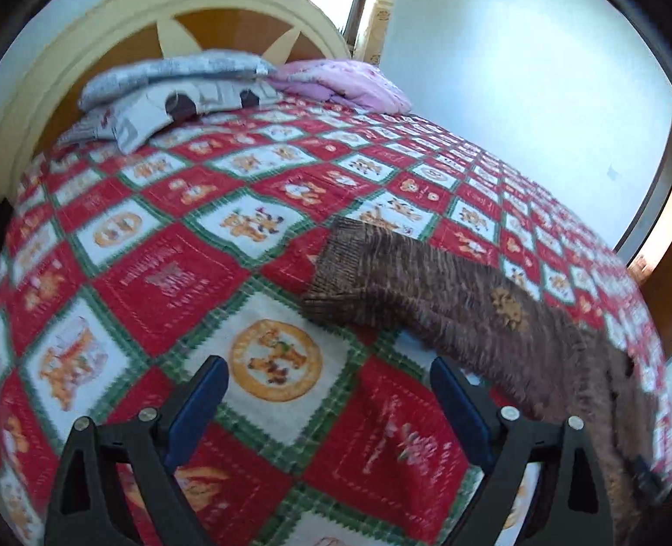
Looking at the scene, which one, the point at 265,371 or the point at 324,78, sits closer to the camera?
the point at 265,371

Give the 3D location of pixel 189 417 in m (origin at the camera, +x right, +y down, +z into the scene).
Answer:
(-0.047, 0.046, 0.067)

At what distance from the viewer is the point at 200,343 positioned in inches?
5.17

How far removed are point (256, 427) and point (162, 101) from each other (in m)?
0.528

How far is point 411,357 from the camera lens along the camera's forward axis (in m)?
0.161

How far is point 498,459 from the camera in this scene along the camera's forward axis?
0.045 m

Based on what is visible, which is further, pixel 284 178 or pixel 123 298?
pixel 284 178

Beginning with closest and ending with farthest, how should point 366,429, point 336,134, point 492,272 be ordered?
1. point 366,429
2. point 492,272
3. point 336,134

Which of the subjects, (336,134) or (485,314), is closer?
(485,314)

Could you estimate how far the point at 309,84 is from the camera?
792mm

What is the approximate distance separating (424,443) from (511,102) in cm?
222.7

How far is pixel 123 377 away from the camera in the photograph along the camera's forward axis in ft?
0.333

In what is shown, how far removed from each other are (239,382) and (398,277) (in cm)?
14.5

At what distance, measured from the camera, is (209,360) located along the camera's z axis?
9.7cm

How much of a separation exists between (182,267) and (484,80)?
2226 millimetres

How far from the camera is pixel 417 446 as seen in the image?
0.118m

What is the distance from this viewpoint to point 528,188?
2.417ft

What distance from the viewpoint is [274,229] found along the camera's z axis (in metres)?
0.220

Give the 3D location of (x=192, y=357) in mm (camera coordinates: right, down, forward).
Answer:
(-78, 45, 124)

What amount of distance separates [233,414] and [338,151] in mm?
422

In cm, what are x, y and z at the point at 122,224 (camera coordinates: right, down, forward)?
(-19.3, -4.7, 18.2)

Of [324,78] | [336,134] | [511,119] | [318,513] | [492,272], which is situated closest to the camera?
[318,513]

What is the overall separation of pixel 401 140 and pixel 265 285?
597 mm
